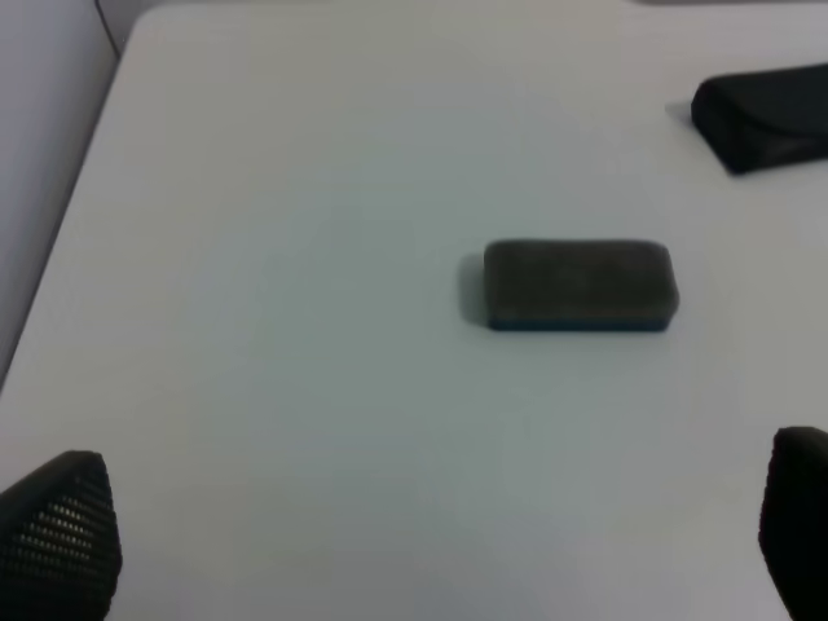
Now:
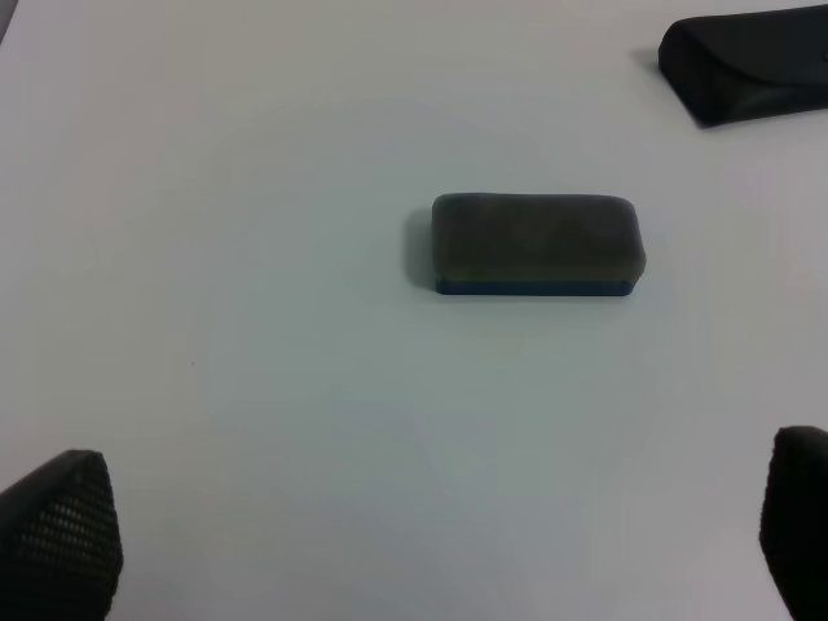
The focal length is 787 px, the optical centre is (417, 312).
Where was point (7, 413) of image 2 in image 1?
[115, 437]
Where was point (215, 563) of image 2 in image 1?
[296, 569]
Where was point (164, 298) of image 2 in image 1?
[248, 336]
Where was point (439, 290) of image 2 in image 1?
[491, 326]
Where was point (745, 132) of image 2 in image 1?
[774, 179]
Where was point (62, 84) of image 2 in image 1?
[155, 148]
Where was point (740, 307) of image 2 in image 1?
[770, 341]
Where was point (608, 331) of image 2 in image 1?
[646, 364]
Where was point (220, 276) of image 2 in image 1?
[295, 316]
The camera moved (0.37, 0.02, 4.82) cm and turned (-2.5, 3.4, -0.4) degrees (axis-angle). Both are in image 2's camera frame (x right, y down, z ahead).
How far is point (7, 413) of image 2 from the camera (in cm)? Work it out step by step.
In image 1: (115, 437)
Lens distortion: small
Without the rotation = (115, 437) rotated by (2.5, -3.4, 0.4) degrees = (61, 402)
Parallax in x = 61 - 7 = 54 px
Pixels from centre = 61 - 417 = -356 px
Depth = (focal length * move right - pixels from centre * move ahead) / parallax = (787 * 0.37 - (-356) * 4.82) / 54 = (291.19 - (-1715.92)) / 54 = 2007.11 / 54 = 37.2 cm
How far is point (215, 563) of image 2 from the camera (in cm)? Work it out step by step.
In image 1: (296, 569)
Lens distortion: small
Without the rotation = (296, 569) rotated by (2.5, -3.4, 0.4) degrees = (248, 533)
Parallax in x = 248 - 215 = 33 px
Pixels from centre = 248 - 417 = -169 px
Depth = (focal length * move right - pixels from centre * move ahead) / parallax = (787 * 0.37 - (-169) * 4.82) / 33 = (291.19 - (-814.58)) / 33 = 1105.77 / 33 = 33.5 cm
